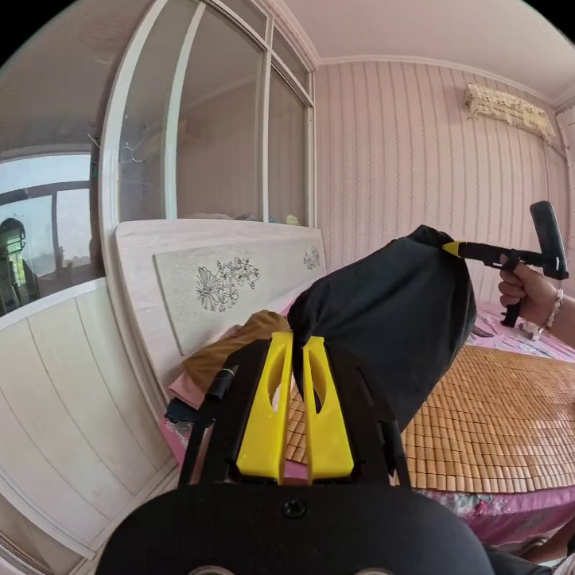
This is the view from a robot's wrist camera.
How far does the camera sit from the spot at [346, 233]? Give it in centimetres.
209.5 cm, roughly.
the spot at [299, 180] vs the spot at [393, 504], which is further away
I'd go with the spot at [299, 180].
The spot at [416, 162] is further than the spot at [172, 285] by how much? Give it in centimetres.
I'd say 101.4 cm.
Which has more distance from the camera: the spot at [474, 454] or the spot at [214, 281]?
I think the spot at [214, 281].
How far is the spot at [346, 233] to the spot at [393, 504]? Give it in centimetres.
Best guess: 220.6 cm.
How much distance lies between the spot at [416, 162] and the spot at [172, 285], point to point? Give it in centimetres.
Approximately 213.7 cm.
